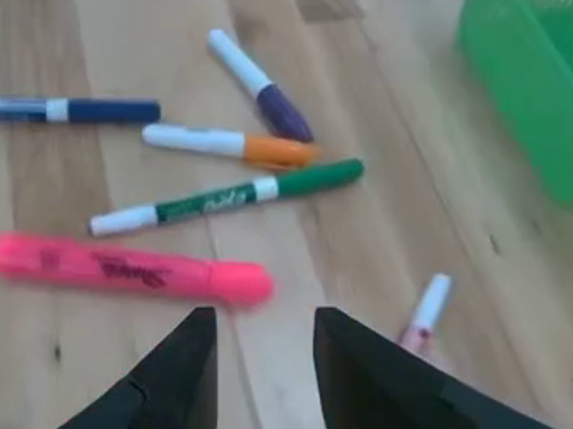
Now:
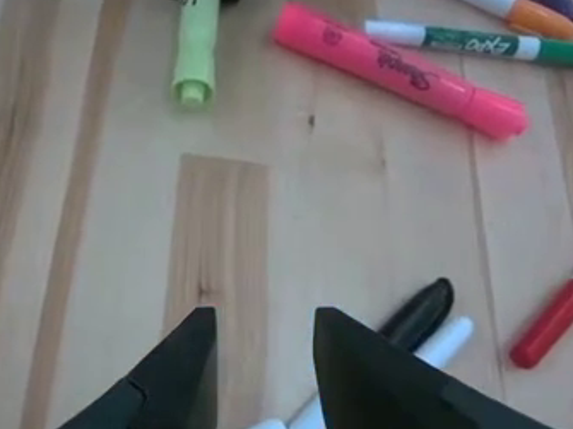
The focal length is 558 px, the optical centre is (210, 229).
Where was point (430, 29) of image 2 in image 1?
[161, 207]
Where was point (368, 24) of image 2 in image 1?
[95, 222]
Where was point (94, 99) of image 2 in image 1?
out of view
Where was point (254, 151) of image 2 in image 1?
out of view
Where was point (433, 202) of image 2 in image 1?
hidden
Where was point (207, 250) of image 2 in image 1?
out of view
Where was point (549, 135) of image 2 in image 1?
[309, 276]
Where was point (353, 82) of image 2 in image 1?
[95, 289]
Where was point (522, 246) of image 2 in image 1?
[298, 418]
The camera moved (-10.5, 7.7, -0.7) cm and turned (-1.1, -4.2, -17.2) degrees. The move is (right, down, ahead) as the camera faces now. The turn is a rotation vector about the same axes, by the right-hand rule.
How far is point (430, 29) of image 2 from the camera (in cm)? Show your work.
Same point in image 1: (161, 207)
Lens distortion: small
Without the rotation = (161, 207) rotated by (1.1, 4.2, 17.2) degrees = (212, 189)
Disparity in x = 212 - 430 = -218 px
Pixels from centre = 212 - 210 = 2 px
Depth = (focal length · move right - pixels from centre · move ahead) / disparity = (558 · (-10.5) - 2 · (-0.7)) / (-218) = (-5859 - (-1.4)) / (-218) = -5857.6 / (-218) = 26.9 cm
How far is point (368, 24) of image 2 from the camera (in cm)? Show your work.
Same point in image 1: (95, 222)
Lens distortion: small
Without the rotation = (95, 222) rotated by (1.1, 4.2, 17.2) degrees = (145, 184)
Disparity in x = 145 - 368 = -223 px
Pixels from centre = 145 - 210 = -65 px
Depth = (focal length · move right - pixels from centre · move ahead) / disparity = (558 · (-10.5) - (-65) · (-0.7)) / (-223) = (-5859 - 45.5) / (-223) = -5904.5 / (-223) = 26.5 cm
